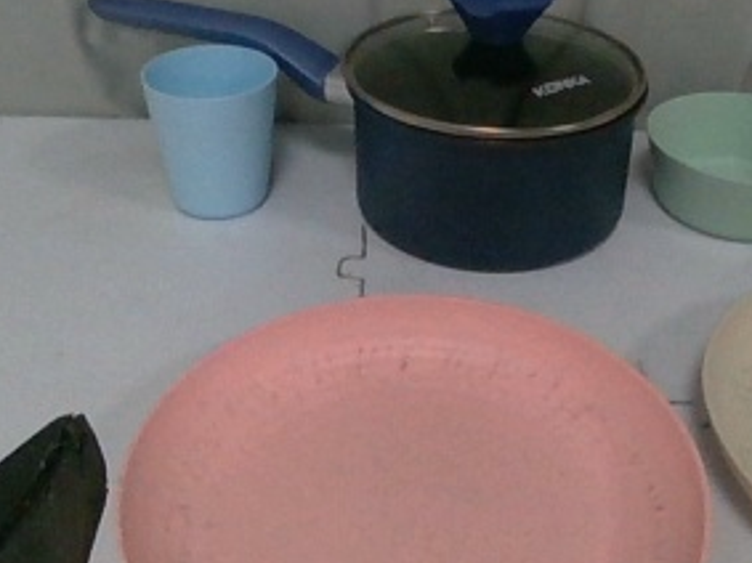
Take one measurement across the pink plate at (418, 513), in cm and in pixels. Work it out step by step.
Real size ≈ 21.7 cm
Opposite edges: (120, 523), (708, 523)
Size in pixels = 708 - 120 = 588 px
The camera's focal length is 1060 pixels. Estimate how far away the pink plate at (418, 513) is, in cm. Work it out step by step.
Distance = focal length × real size / size in pixels = 1060 × 21.7 / 588 = 39.1 cm
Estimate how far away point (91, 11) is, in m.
0.671
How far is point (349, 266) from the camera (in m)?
0.586
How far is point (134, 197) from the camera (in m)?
0.641
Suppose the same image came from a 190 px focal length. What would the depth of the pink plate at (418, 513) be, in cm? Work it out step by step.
Distance = focal length × real size / size in pixels = 190 × 21.7 / 588 = 7.0 cm
